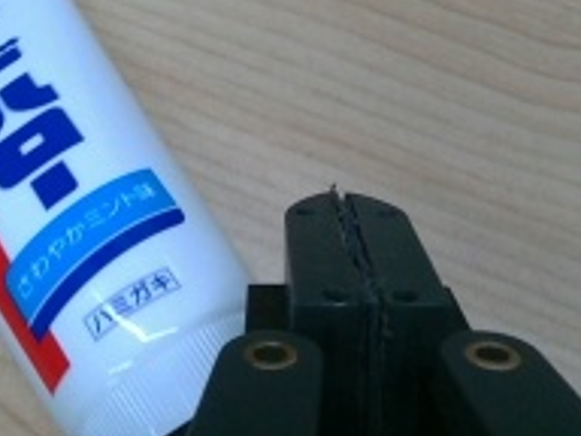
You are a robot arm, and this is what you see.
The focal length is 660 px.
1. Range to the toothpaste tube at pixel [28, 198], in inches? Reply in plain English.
In this image, the depth of the toothpaste tube at pixel [28, 198] is roughly 5.2 inches.
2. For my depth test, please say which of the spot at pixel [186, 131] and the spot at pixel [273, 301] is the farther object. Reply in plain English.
In terms of distance to the camera, between the spot at pixel [186, 131] and the spot at pixel [273, 301] the larger belongs to the spot at pixel [186, 131].
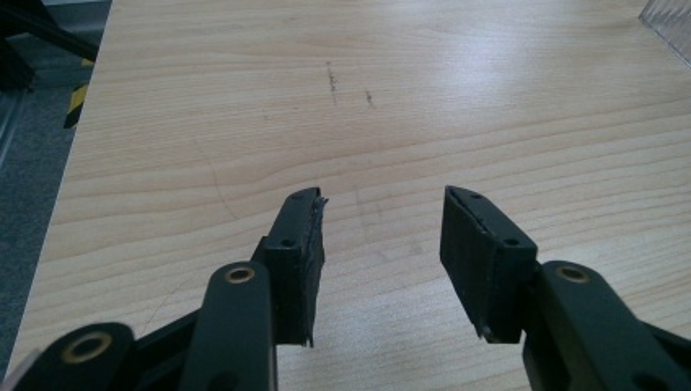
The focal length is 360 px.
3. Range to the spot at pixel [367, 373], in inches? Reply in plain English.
In this image, the depth of the spot at pixel [367, 373] is roughly 5.5 inches.
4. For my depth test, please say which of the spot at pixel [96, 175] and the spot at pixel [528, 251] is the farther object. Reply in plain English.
In terms of distance to the camera, between the spot at pixel [96, 175] and the spot at pixel [528, 251] the larger belongs to the spot at pixel [96, 175].
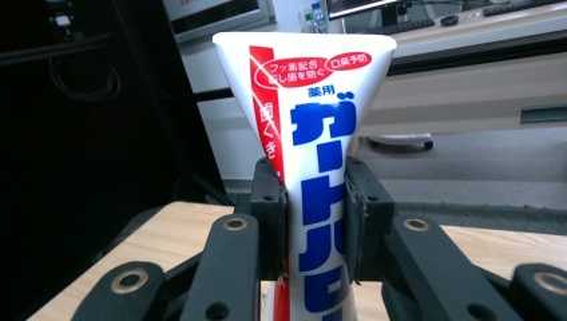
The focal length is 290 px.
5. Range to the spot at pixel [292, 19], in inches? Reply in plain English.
In this image, the depth of the spot at pixel [292, 19] is roughly 58.9 inches.
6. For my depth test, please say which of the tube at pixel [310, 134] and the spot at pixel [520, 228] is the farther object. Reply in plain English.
In terms of distance to the camera, between the tube at pixel [310, 134] and the spot at pixel [520, 228] the larger belongs to the spot at pixel [520, 228].
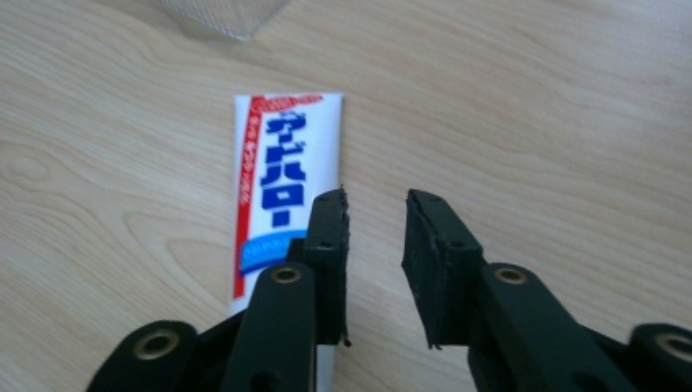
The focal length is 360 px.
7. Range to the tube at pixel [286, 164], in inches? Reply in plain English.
In this image, the depth of the tube at pixel [286, 164] is roughly 6.4 inches.
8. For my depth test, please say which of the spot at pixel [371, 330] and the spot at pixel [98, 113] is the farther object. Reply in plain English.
In terms of distance to the camera, between the spot at pixel [371, 330] and the spot at pixel [98, 113] the larger belongs to the spot at pixel [98, 113].
